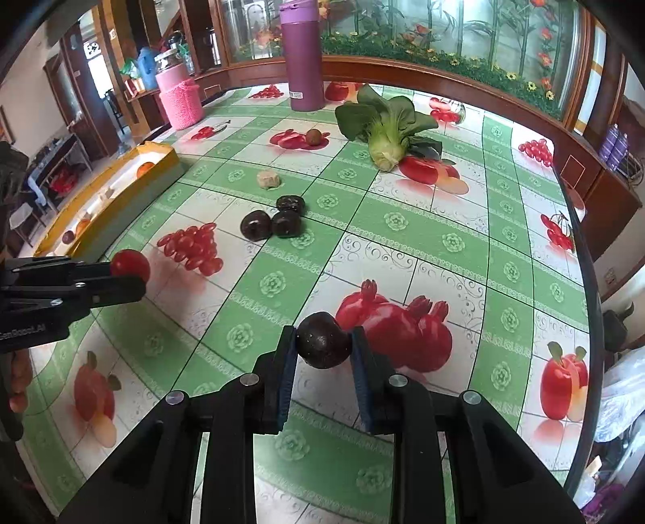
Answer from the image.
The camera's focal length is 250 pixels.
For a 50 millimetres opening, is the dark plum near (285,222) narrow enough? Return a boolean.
true
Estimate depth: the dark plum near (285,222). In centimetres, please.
roughly 20 centimetres
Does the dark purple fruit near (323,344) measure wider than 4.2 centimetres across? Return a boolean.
false
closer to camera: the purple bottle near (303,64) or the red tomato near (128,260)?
the red tomato
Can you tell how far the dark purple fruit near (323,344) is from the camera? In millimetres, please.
roughly 109 millimetres
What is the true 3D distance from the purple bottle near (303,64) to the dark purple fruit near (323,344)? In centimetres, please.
roughly 41 centimetres
